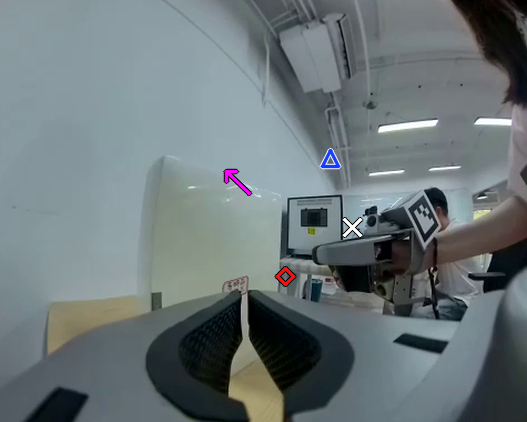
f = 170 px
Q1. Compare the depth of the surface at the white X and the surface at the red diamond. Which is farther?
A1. surface at the white X

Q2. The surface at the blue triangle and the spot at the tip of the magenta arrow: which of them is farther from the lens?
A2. surface at the blue triangle

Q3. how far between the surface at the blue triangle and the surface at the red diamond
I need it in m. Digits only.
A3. 3.50

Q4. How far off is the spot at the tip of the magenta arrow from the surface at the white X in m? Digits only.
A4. 4.84

